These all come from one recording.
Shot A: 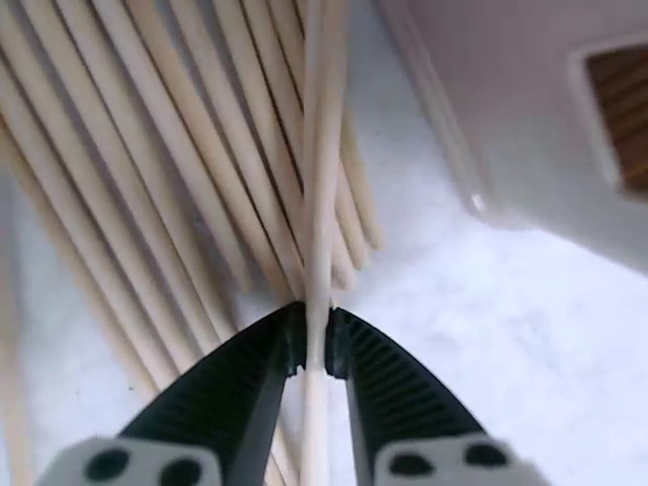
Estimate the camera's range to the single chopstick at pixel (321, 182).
4.6 in
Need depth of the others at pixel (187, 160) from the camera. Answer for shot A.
4.3 in
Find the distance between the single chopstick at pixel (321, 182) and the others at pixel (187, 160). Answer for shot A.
1.3 in
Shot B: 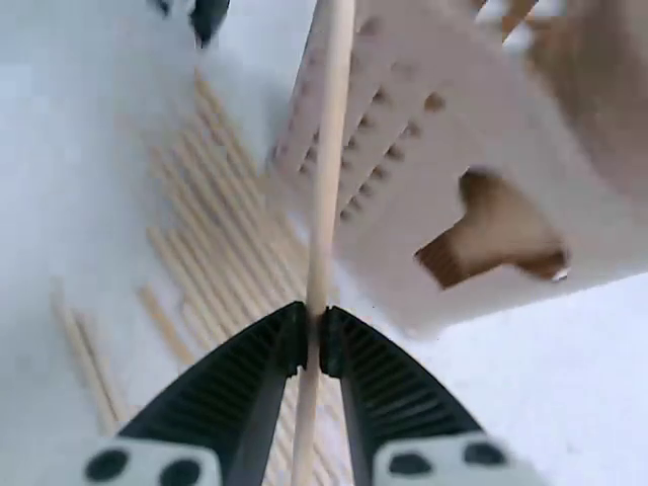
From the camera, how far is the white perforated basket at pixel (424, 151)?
7.1 in
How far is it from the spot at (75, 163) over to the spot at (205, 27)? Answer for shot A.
1.7 in
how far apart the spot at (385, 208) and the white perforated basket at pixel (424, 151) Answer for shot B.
1.7 in
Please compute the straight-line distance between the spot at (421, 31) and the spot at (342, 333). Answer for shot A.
3.1 in
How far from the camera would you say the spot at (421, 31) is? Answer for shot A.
4.5 in
